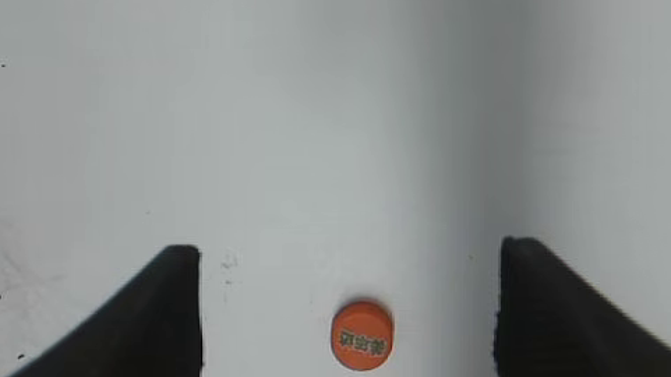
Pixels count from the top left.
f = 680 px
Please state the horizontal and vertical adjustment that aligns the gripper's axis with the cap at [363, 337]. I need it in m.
right by 0.008 m, down by 0.129 m

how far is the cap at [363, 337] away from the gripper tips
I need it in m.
0.195 m

